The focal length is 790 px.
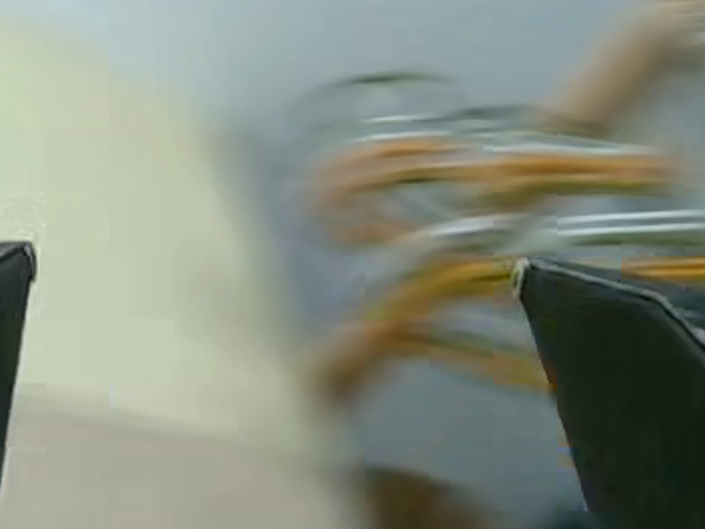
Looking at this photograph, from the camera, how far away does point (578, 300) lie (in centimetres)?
9.8

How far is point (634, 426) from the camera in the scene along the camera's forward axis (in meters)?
0.09

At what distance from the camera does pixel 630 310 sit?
0.285 feet

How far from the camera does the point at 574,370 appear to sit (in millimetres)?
96

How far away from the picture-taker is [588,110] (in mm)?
485
